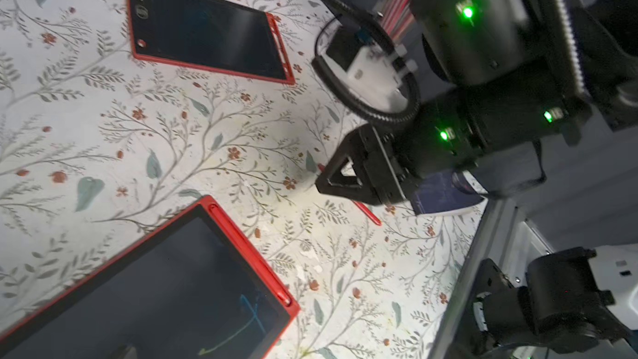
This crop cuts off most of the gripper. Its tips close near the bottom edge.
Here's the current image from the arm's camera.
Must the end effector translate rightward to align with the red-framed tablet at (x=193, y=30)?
no
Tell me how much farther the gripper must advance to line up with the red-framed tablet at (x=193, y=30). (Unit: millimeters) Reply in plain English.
The red-framed tablet at (x=193, y=30): 399 mm.
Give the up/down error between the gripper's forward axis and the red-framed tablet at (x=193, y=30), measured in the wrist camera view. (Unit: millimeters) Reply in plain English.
69 mm up in the wrist view.
